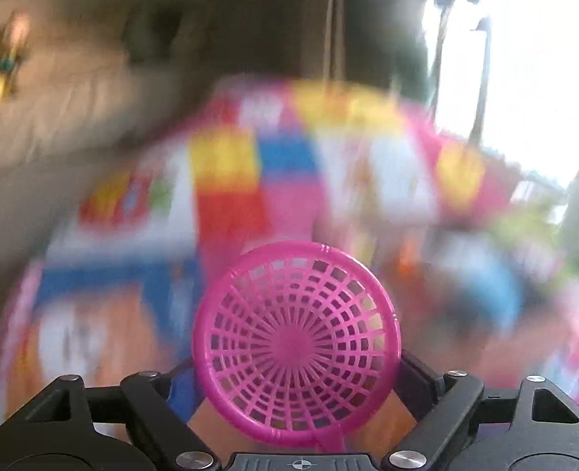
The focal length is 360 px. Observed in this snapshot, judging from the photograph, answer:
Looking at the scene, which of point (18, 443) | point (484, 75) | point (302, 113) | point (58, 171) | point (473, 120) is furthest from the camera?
point (473, 120)

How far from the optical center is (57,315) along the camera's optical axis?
11.87 inches

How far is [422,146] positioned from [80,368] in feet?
2.090

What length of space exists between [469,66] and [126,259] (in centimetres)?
306.8

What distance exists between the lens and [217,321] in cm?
12.5

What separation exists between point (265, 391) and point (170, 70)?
48.32 inches

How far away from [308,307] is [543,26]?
2761mm

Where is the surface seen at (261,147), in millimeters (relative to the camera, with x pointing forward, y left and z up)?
(550, 44, 138)

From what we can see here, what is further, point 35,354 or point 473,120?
point 473,120

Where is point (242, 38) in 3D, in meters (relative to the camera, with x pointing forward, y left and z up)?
(1.209, 0.180, 0.743)

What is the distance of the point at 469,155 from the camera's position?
26.42 inches

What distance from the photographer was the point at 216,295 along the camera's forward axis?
12.6 cm

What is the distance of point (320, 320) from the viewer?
0.417 ft

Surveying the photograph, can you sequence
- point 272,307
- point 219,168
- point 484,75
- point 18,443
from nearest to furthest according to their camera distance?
1. point 18,443
2. point 272,307
3. point 219,168
4. point 484,75

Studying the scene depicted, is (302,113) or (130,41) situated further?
(130,41)

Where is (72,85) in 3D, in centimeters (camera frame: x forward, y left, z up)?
(100.3, 74.3, 53.3)

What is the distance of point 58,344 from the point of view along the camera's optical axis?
0.270 metres

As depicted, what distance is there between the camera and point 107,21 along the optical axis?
3.390 feet

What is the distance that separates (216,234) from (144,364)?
0.697ft

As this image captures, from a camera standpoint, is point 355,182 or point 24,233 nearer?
point 355,182

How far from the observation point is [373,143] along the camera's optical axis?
0.609 metres

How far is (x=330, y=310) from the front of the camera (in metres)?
0.127
